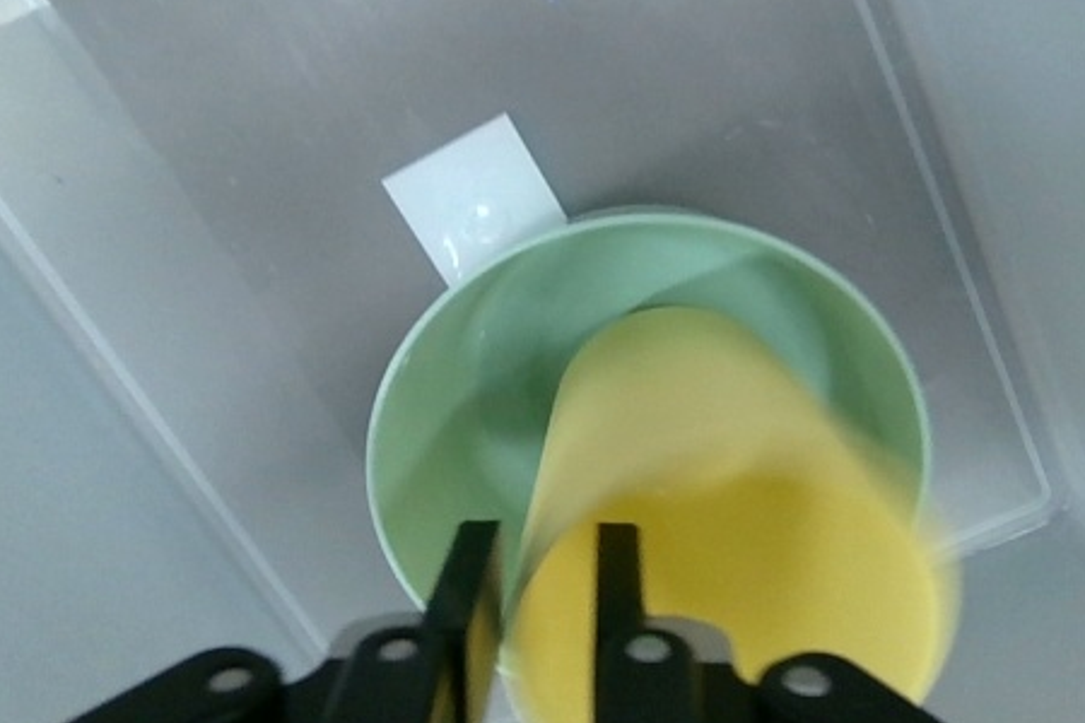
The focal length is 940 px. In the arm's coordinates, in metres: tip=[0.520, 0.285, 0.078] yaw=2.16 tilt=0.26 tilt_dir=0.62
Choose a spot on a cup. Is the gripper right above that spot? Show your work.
Cup: at (731, 541)
Spot straight below the gripper: (546, 578)
Error right in the image ≈ 0.033 m
Error up in the image ≈ 0.006 m
Image right, in the arm's axes = (cos(yaw), sin(yaw)) = (cos(2.16), sin(2.16)) = (-0.556, 0.831)
Image up, in the arm's axes = (-sin(yaw), cos(yaw)) = (-0.831, -0.556)
Move = error right · image right + error up · image up = 0.033 · (-0.556, 0.831) + 0.006 · (-0.831, -0.556) = (-0.023, 0.024) m
Target = tip + move = (0.520, 0.285) + (-0.023, 0.024) = (0.497, 0.309) m
Length of the move = √((-0.023)² + 0.024²) = 0.033 m
Lined up (within 0.02 m)? 0.033 ≥ 0.02, so no
